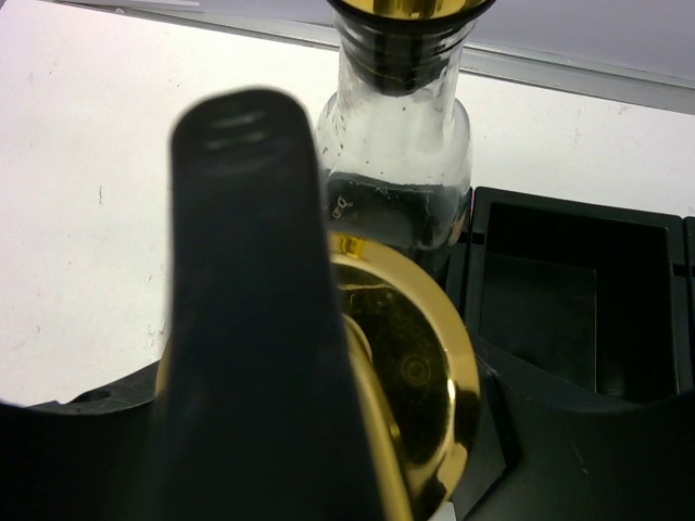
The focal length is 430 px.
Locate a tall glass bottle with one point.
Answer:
(397, 147)

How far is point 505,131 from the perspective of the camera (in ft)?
1.191

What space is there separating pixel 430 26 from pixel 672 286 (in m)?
0.238

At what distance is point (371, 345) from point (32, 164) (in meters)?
0.399

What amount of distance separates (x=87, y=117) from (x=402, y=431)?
0.413 meters

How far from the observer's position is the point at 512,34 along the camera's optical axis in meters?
0.385

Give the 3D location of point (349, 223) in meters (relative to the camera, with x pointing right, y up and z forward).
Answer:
(0.002, 0.011, 0.131)

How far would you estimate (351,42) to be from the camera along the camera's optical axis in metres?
0.083

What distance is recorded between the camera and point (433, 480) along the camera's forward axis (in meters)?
0.093

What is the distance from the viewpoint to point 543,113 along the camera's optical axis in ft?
1.205

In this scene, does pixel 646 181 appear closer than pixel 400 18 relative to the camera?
No

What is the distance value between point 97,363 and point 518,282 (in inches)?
12.38

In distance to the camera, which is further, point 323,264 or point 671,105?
point 671,105

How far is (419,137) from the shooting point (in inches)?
4.35

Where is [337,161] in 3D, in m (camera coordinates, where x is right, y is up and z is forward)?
(-0.002, 0.028, 0.124)

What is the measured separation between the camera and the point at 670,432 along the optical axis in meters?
0.041

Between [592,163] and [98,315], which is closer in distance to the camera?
[98,315]

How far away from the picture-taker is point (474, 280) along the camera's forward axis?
238 mm
